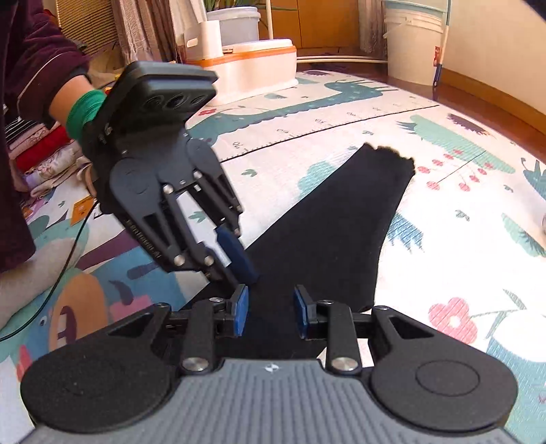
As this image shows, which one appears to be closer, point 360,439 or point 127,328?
point 360,439

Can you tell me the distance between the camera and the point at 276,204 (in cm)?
33.7

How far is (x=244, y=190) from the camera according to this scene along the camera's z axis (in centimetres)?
37.0

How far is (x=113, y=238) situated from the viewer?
32.4cm

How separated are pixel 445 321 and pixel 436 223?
14.1cm

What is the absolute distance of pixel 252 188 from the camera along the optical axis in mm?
370

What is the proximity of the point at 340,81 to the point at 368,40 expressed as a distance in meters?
0.817

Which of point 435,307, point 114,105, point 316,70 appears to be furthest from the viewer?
point 316,70

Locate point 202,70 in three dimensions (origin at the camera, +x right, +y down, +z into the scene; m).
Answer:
(-0.053, -0.126, 0.169)

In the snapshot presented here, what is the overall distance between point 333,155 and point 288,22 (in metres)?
1.377

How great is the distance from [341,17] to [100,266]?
1946 millimetres

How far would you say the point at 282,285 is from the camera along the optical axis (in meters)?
0.230

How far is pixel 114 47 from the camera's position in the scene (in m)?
0.717

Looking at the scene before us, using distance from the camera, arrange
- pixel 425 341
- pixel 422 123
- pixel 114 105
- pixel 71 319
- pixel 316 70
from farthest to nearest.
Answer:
pixel 316 70, pixel 422 123, pixel 71 319, pixel 114 105, pixel 425 341

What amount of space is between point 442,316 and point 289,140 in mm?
409

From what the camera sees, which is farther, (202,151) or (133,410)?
(202,151)

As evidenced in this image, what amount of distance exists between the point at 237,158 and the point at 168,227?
0.983 feet

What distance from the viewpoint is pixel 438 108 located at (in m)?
0.635

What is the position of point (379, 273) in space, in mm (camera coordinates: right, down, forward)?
(113, 44, 240)

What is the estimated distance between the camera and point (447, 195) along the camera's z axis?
318mm

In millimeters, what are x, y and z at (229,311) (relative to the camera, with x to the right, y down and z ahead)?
(-17, 34, 102)

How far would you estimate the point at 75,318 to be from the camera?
22.7 cm

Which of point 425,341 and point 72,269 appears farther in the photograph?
point 72,269
